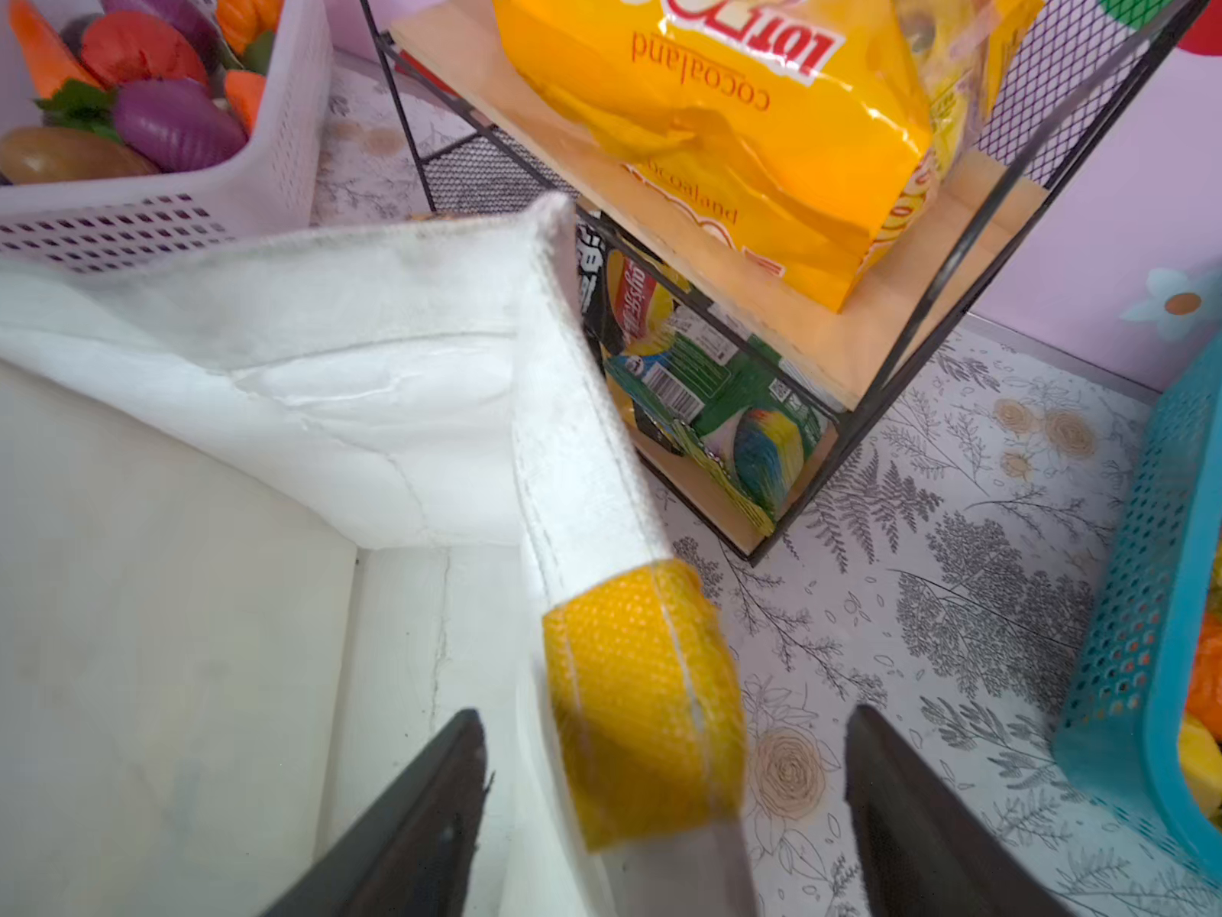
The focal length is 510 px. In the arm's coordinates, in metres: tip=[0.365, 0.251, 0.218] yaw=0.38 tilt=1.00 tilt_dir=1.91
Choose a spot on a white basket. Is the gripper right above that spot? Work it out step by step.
White basket: at (90, 227)
Spot straight below the gripper: (635, 759)
Gap right in the image ≈ -0.328 m
Gap up in the image ≈ 0.256 m
Image right, in the arm's axes = (cos(yaw), sin(yaw)) = (cos(0.38), sin(0.38)) = (0.929, 0.371)
Image up, in the arm's axes = (-sin(yaw), cos(yaw)) = (-0.371, 0.929)
Move = gap right × image right + gap up × image up = -0.328 × (0.929, 0.371) + 0.256 × (-0.371, 0.929) = (-0.400, 0.116) m
New position = tip + move = (0.365, 0.251) + (-0.400, 0.116) = (-0.035, 0.367) m
Distance to move = √((-0.400)² + 0.116²) = 0.416 m
Lined up (within 0.02 m)? 0.416 ≥ 0.02, so no
